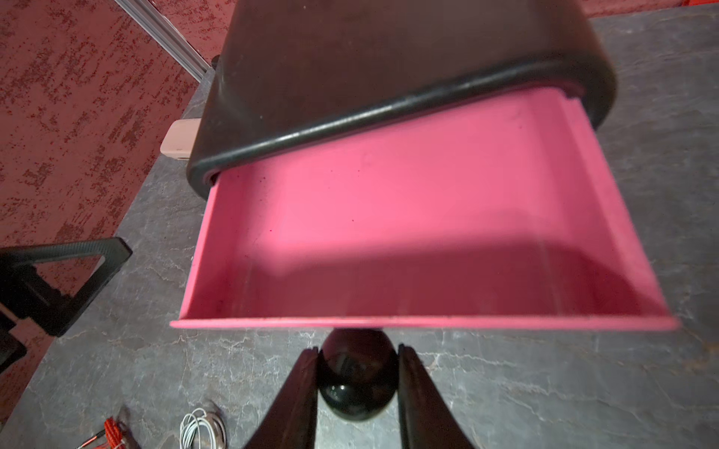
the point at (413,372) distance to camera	8.0 cm
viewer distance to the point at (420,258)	12.0 cm
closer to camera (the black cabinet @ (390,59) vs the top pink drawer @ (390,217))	the black cabinet
